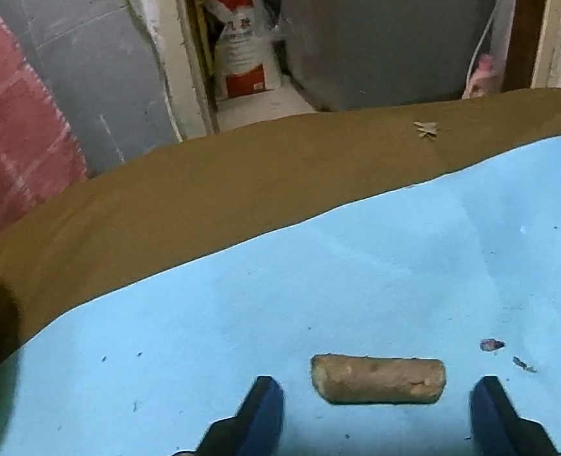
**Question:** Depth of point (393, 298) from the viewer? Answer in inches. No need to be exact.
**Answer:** 5 inches, roughly.

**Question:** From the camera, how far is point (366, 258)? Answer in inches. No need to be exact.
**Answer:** It's about 5 inches away.

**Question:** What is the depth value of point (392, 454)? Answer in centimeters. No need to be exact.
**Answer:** 9 centimeters from the camera.

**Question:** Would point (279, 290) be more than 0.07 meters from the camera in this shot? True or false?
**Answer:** true

